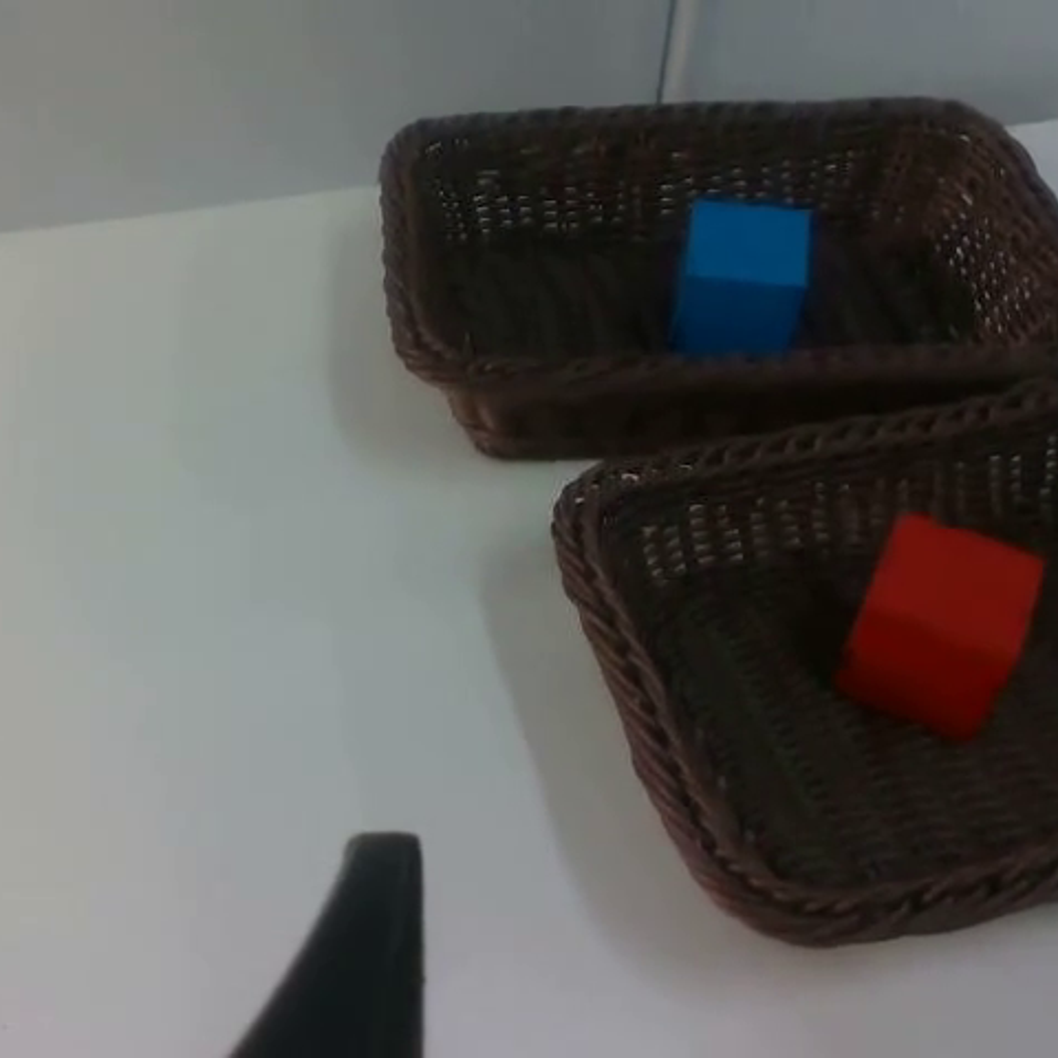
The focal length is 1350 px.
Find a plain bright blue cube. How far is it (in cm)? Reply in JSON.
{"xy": [741, 281], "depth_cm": 56.0}
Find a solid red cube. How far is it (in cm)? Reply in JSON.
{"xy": [933, 649], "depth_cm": 45.1}
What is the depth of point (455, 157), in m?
0.643
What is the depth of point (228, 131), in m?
0.692
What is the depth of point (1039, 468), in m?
0.527
